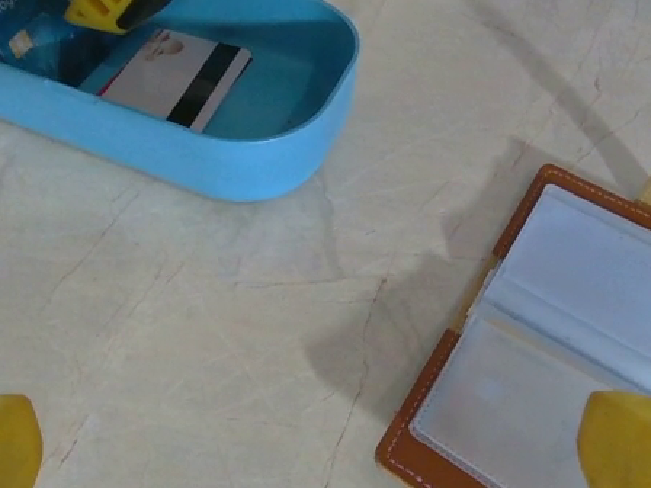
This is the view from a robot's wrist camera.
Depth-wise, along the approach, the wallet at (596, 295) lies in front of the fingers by 11.1 cm.
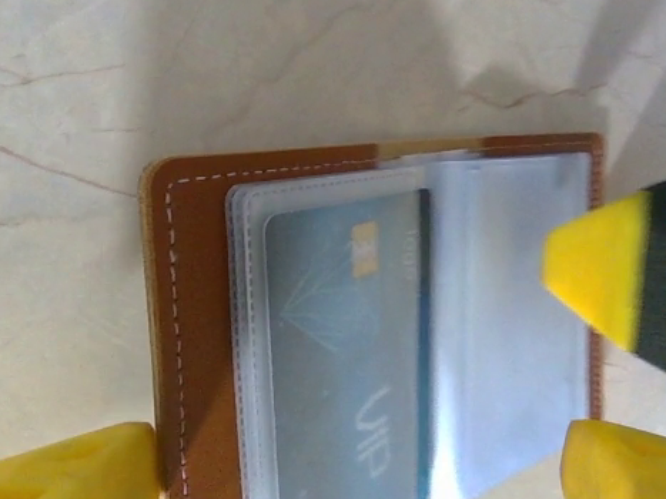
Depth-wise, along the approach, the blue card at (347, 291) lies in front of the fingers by 3.7 cm.
